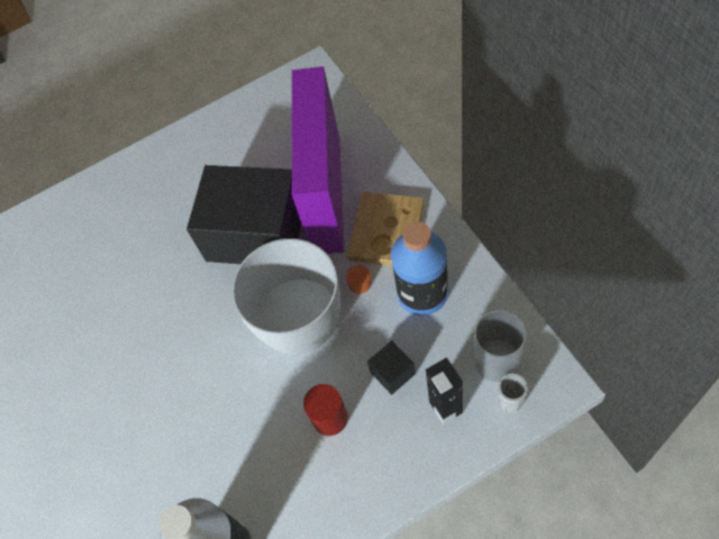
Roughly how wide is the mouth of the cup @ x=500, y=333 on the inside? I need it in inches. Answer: 2
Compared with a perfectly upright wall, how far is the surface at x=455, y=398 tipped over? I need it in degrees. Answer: 0
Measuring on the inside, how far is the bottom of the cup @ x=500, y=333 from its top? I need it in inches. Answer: 3
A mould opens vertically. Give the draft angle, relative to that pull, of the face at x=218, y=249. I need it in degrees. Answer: 0
